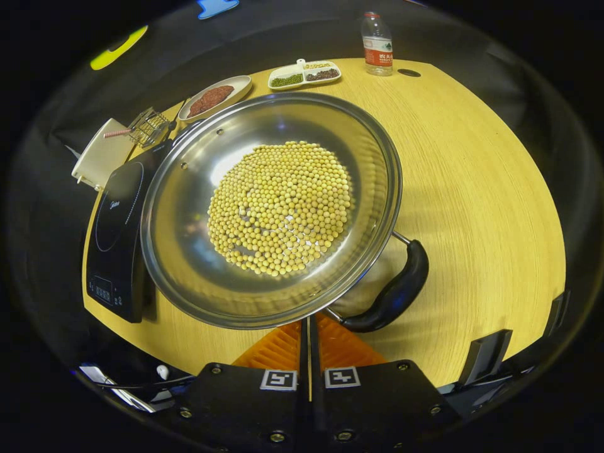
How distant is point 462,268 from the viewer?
0.16 m

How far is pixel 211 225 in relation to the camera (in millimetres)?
215

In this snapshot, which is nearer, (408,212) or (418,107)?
(408,212)

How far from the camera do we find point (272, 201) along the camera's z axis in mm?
205

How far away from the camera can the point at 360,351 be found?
0.09 meters

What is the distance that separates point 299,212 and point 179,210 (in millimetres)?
149

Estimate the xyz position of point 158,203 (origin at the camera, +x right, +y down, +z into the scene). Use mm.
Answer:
(-174, -33, 199)

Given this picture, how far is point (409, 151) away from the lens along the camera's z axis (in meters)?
0.22

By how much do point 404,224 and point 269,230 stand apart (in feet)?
0.46

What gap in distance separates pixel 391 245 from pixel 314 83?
37.5 centimetres

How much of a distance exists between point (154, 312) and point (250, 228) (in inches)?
9.28

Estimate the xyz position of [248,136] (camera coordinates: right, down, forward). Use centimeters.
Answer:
(-6.8, -13.0, 22.7)

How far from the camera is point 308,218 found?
190mm

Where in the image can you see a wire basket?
(147, 128)

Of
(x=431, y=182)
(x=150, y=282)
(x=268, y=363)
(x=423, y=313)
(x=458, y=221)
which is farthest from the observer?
(x=150, y=282)

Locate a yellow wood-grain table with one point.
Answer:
(484,189)

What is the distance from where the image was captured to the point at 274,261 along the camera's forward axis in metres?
0.18

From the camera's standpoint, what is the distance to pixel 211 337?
19.5 centimetres

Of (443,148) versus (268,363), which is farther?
(443,148)
